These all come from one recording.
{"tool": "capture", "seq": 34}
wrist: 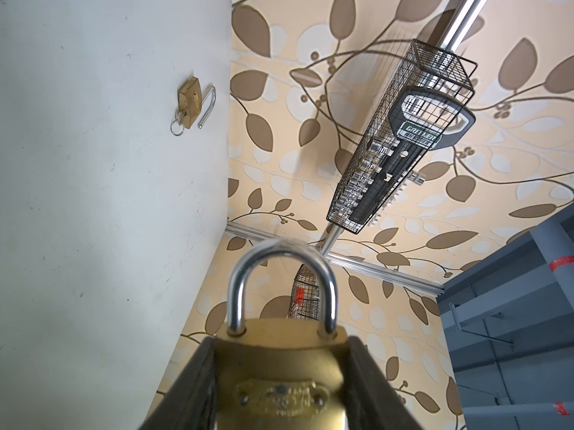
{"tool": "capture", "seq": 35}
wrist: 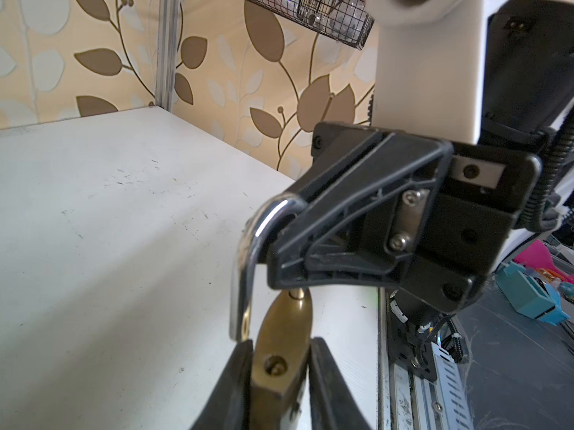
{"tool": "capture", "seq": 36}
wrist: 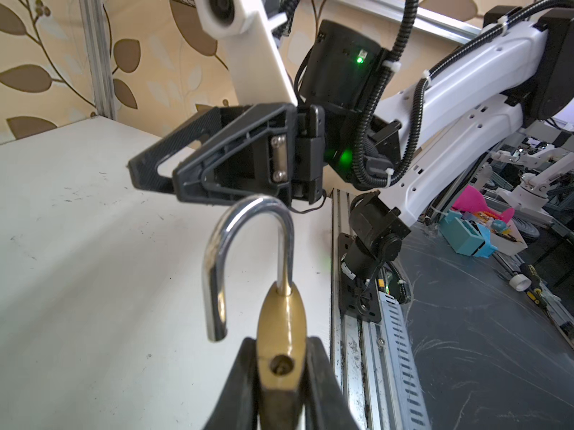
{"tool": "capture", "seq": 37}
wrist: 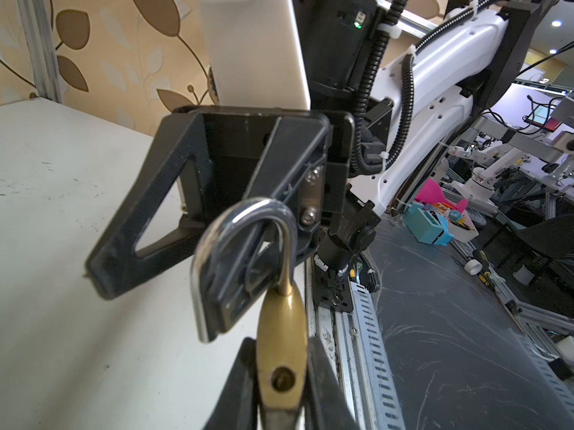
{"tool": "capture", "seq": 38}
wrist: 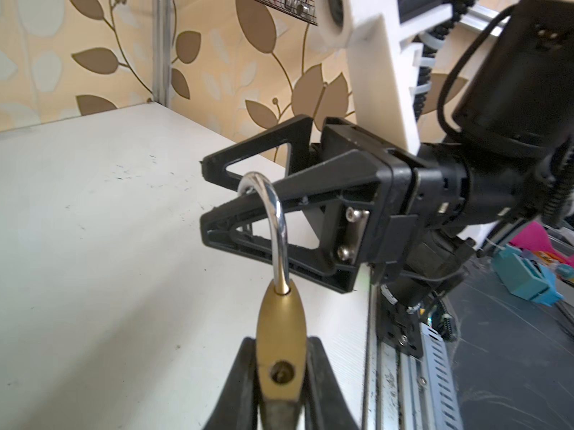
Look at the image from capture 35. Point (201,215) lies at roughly 0.420 m from the camera.
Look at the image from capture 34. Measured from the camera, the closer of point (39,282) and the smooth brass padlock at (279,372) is the smooth brass padlock at (279,372).
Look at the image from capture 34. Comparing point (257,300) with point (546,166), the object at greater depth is point (257,300).
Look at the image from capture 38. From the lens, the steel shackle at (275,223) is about 0.085 m away.
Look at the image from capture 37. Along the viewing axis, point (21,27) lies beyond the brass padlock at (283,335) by 0.450 m.
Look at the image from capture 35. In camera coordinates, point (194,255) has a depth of 0.353 m.
